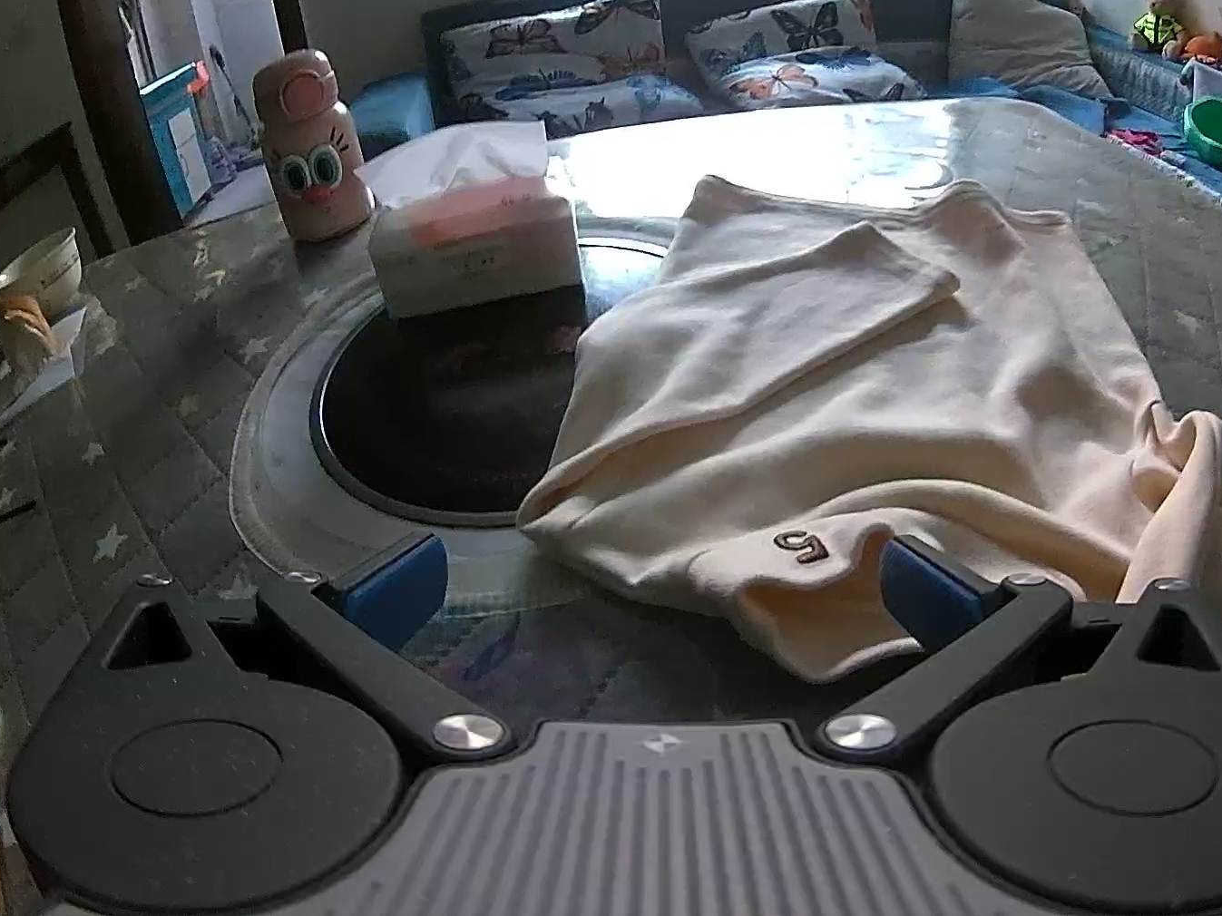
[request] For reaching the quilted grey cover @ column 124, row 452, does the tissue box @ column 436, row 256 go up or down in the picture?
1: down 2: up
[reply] 1
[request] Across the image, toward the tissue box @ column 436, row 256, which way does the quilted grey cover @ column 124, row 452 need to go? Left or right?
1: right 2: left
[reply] 1
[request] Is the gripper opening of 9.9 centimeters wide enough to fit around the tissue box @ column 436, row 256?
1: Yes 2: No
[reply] 1
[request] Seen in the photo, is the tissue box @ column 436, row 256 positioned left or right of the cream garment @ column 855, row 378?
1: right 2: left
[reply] 2
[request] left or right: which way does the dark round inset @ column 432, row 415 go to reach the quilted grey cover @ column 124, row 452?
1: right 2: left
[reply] 2
